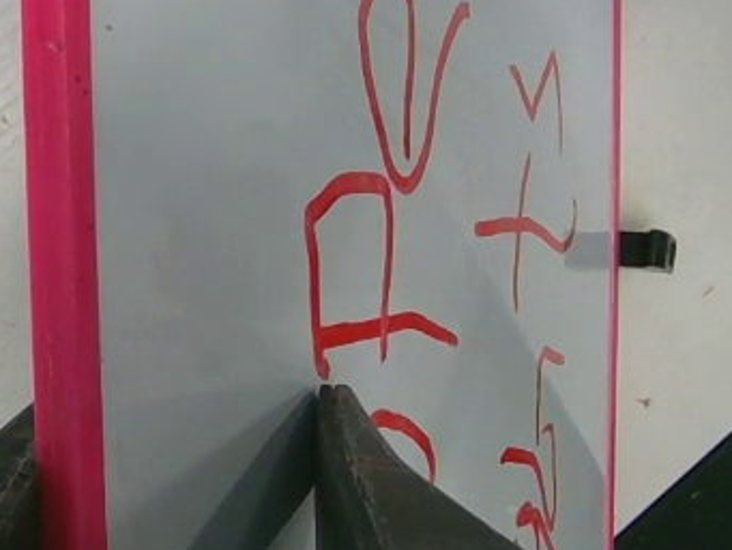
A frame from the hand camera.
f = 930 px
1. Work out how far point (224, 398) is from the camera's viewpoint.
Roughly 4.8 in.
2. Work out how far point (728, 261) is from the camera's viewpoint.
Roughly 15.3 in.
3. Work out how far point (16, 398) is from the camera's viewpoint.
Roughly 11.5 in.
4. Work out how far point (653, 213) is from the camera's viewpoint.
Roughly 14.7 in.
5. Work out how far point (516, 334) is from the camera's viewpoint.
Roughly 9.5 in.
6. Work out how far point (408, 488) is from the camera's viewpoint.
Roughly 3.9 in.
